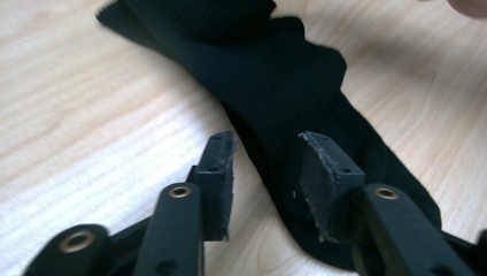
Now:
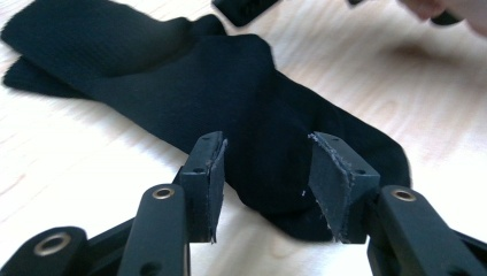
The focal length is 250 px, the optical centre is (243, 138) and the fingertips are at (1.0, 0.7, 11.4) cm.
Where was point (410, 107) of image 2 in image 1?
[422, 109]
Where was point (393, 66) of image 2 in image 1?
[411, 68]
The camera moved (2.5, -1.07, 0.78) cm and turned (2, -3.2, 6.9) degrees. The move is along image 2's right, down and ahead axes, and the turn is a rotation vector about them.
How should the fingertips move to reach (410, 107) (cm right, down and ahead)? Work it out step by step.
In image 1: (422, 109)
Lens distortion: small
Without the rotation = (422, 109) rotated by (-2, 3.2, -6.9) degrees = (438, 94)
Shift in x = 438 - 410 = 28 px
Pixels from centre = 438 - 243 = 195 px
Depth = (focal length · move right - pixels from centre · move ahead) / shift = (250 · 2.5 - 195 · 0.78) / 28 = (625 - 152.1) / 28 = 472.9 / 28 = 16.9 cm
Right of the camera = (x - centre x) · depth / focal length = (410 - 243) · 16.9 / 250 = 11.3 cm
Down from the camera = (y - centre y) · depth / focal length = (107 - 138) · 16.9 / 250 = -2.1 cm
From the fingertips = (right, down, depth) - fingertips = (11.3, -2.1, 16.9) - (1.0, 0.7, 11.4) = (10.3, -2.8, 5.5) cm
Would closing now pinch that exact spot? no
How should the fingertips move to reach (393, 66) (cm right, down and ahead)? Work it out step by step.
In image 1: (411, 68)
Lens distortion: small
Without the rotation = (411, 68) rotated by (-2, 3.2, -6.9) degrees = (421, 54)
Shift in x = 421 - 393 = 28 px
Pixels from centre = 421 - 243 = 178 px
Depth = (focal length · move right - pixels from centre · move ahead) / shift = (250 · 2.5 - 178 · 0.78) / 28 = (625 - 138.84) / 28 = 486.16 / 28 = 17.4 cm
Right of the camera = (x - centre x) · depth / focal length = (393 - 243) · 17.4 / 250 = 10.4 cm
Down from the camera = (y - centre y) · depth / focal length = (66 - 138) · 17.4 / 250 = -5.0 cm
From the fingertips = (right, down, depth) - fingertips = (10.4, -5.0, 17.4) - (1.0, 0.7, 11.4) = (9.4, -5.7, 6.0) cm
Would closing now pinch that exact spot? no
